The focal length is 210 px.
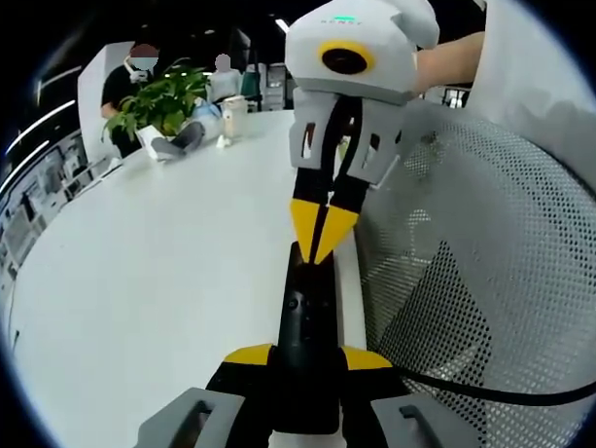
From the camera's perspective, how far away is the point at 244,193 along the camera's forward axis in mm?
295

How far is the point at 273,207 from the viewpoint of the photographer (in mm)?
258

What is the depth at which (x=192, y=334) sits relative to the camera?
127 millimetres

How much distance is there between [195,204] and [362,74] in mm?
273

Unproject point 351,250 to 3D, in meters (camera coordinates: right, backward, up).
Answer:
(0.051, -0.191, -0.025)

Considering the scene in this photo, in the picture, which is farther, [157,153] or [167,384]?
[157,153]

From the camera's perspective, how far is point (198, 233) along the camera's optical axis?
8.84 inches

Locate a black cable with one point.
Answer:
[473, 391]

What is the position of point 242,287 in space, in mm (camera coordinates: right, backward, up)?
(-47, -163, -53)

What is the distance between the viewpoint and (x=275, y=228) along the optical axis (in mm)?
225

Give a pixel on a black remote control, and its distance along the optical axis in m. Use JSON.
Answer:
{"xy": [303, 311], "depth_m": 0.126}

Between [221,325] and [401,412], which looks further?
[221,325]

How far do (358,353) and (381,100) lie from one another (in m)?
0.15

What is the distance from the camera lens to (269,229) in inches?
8.82

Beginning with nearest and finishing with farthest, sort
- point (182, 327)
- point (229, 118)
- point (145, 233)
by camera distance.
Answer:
point (182, 327), point (145, 233), point (229, 118)

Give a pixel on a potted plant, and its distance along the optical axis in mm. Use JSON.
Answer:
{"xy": [162, 100], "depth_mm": 428}

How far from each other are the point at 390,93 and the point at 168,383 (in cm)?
24.0

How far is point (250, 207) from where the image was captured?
0.26 metres

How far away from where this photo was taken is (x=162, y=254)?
0.648ft

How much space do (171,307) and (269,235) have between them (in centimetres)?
12.3
